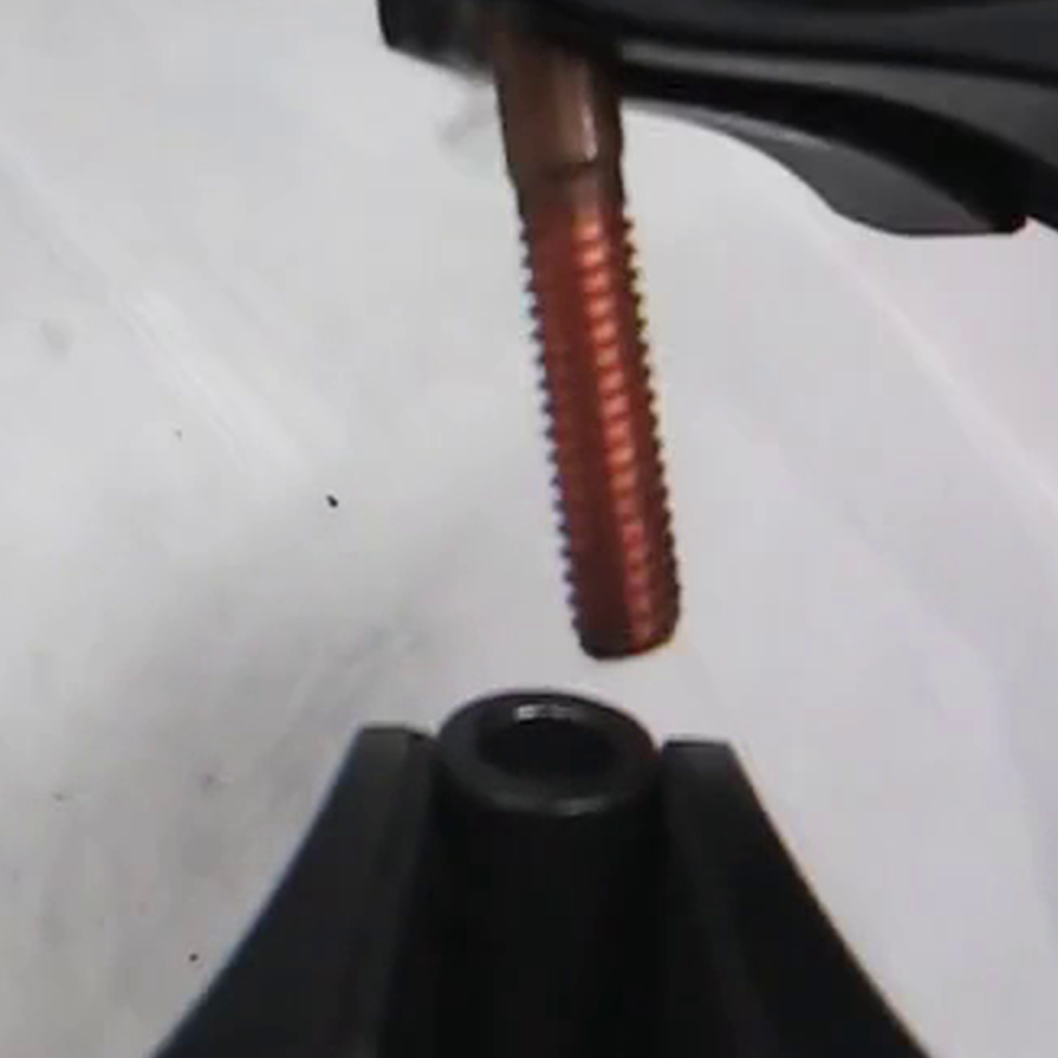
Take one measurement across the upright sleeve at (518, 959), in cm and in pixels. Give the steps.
Actual size: about 1.4 cm
Opposite edges: (433, 959), (657, 959)
Size in the image = 657 - 433 = 224 px
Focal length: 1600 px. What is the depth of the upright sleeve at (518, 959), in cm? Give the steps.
Depth = focal length * actual size / size in the image = 1600 * 1.4 / 224 = 10.0 cm
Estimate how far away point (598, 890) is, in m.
0.097
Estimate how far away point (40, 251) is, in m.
0.384
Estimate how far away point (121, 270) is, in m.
0.395
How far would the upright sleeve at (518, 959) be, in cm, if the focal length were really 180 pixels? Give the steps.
Depth = focal length * actual size / size in the image = 180 * 1.4 / 224 = 1.1 cm
